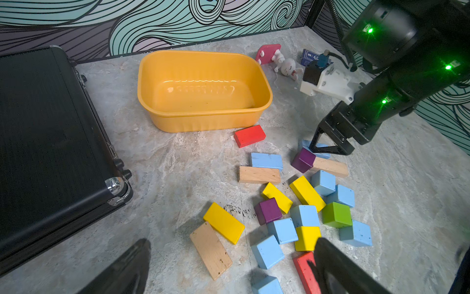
Prompt: How wide is the wooden brick located at column 209, row 247 from the gripper's point of view?
Response: 0.029 meters

Prompt: Estimate how far from the lens the black case is.
Response: 0.201 meters

